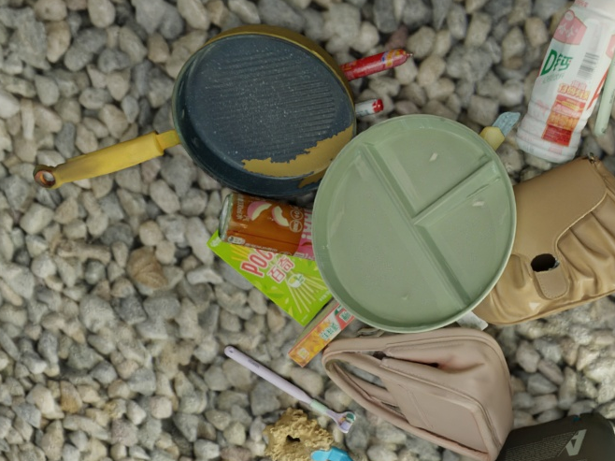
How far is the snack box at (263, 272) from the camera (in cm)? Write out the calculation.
Edges: (214, 232), (314, 316)
True span ≈ 15.7 cm
Span in the image = √((314 − 214)² + (316 − 232)²) = 131 px
Focal length ≈ 860 px
Depth = focal length × true span / span in the image = 860 × 15.7 / 131 = 103.1 cm
